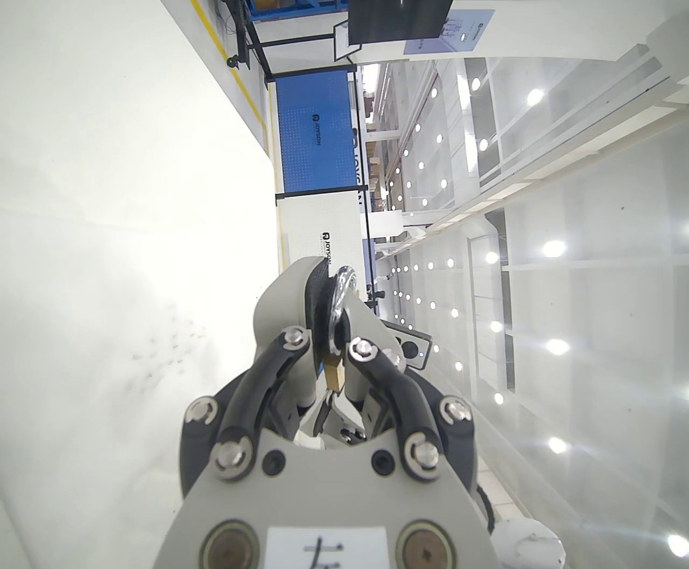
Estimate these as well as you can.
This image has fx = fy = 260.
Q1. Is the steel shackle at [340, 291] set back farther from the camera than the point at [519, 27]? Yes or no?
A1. No

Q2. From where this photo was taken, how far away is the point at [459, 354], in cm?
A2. It's about 629.4 centimeters away.

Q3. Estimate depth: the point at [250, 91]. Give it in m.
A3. Looks like 2.416 meters.

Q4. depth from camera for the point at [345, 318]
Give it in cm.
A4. Close to 11.7 centimeters.

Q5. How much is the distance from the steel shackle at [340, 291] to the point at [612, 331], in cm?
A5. About 481.7 centimeters.

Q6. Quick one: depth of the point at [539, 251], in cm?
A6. I'd say 418.6 centimeters.

